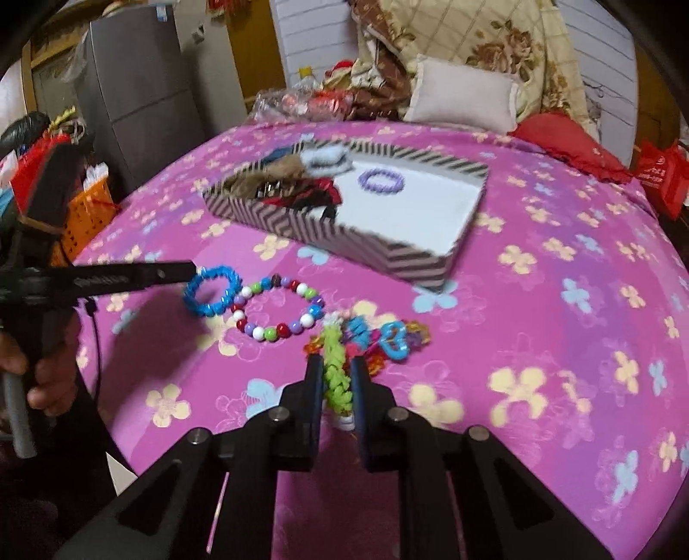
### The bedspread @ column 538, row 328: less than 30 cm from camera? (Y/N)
Y

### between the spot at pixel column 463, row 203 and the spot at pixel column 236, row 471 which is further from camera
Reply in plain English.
The spot at pixel column 463, row 203, by depth.

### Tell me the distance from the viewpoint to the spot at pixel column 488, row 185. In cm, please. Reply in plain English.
Approximately 31.1 cm.

